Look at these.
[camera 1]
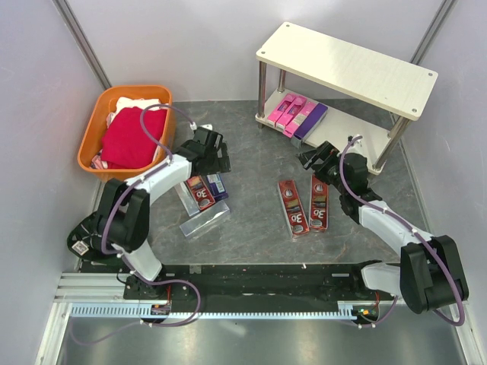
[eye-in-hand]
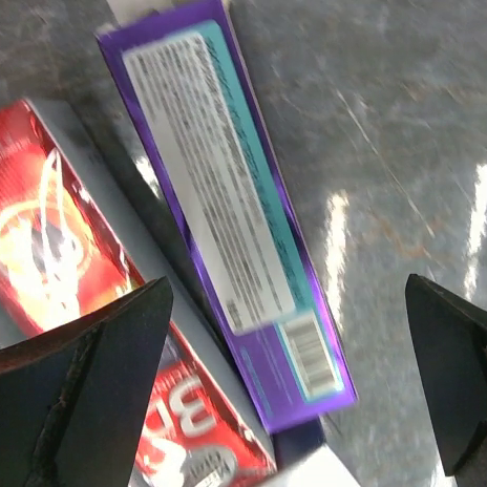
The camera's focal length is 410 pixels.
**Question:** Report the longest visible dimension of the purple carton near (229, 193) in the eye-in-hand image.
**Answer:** The longest visible dimension of the purple carton near (229, 193) in the eye-in-hand image is 18.5cm.

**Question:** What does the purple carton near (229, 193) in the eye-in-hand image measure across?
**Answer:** The breadth of the purple carton near (229, 193) in the eye-in-hand image is about 4.6cm.

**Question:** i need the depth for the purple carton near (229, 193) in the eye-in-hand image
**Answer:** The distance from the camera to the purple carton near (229, 193) in the eye-in-hand image is 16.4cm.

